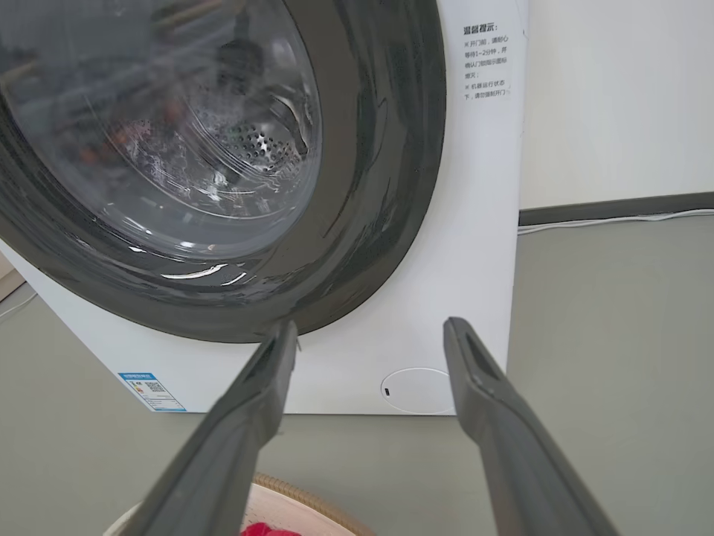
Question: Tell me which of the blue sticker at (150, 391) and the white washing machine at (475, 245) is more distant from the lens.
Answer: the blue sticker

Question: How much farther into the scene does the spot at pixel (587, 362) lie than the spot at pixel (441, 138)? (in metres)
Answer: approx. 0.26m

Question: Estimate depth: the spot at pixel (372, 477). (in metres)
Answer: approx. 0.48m

Question: Tell me the distance from the viewpoint to the spot at pixel (311, 411). (in metres)
Answer: approx. 0.54m

Question: If I'm looking through this camera, how far away is the spot at pixel (278, 474)? (in metres)
Answer: approx. 0.51m

Question: whats closer to the camera the spot at pixel (193, 284) or the spot at pixel (581, 359)
Answer: the spot at pixel (193, 284)

